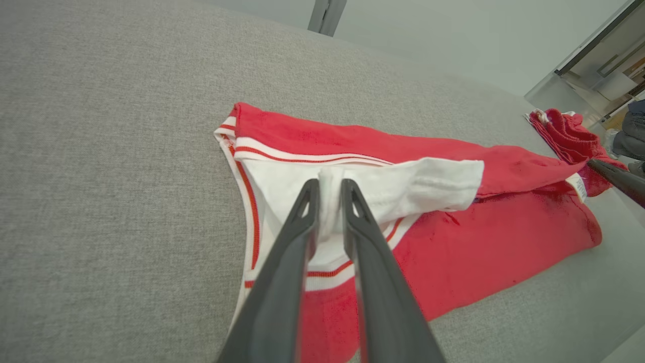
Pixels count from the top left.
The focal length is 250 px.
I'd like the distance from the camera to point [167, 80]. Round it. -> 20 cm.
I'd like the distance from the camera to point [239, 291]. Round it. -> 13 cm.
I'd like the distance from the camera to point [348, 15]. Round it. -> 64 cm.
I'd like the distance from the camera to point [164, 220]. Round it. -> 14 cm.
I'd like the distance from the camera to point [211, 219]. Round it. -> 15 cm.
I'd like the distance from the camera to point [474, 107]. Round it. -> 39 cm.
